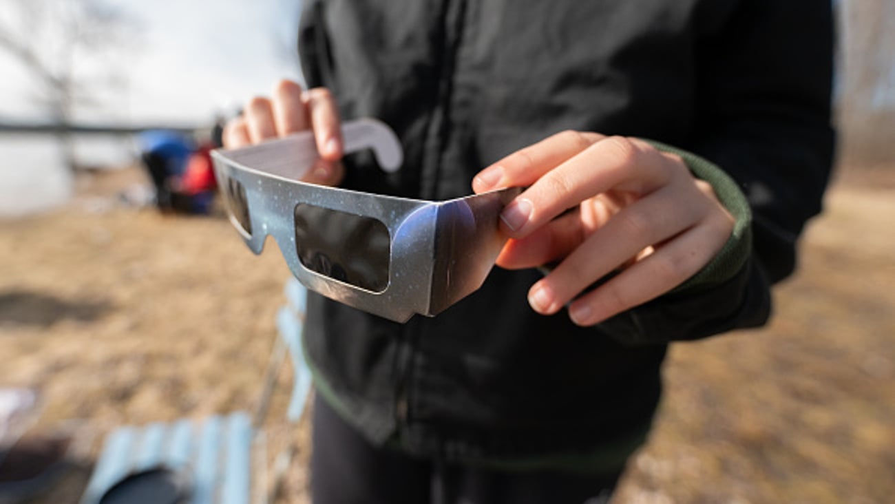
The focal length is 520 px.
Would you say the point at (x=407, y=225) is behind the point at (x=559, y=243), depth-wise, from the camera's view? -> No.
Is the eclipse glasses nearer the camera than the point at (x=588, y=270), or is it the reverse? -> Between the point at (x=588, y=270) and the eclipse glasses, the nearer to the camera turns out to be the eclipse glasses.
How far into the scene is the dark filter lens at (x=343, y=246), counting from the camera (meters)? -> The picture puts the dark filter lens at (x=343, y=246) at a depth of 0.229 m.
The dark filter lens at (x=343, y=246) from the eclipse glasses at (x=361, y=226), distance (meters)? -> The distance of the dark filter lens at (x=343, y=246) from the eclipse glasses at (x=361, y=226) is about 0.015 m.
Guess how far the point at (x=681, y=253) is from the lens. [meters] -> As far as I can tell, the point at (x=681, y=253) is 0.263 m from the camera.
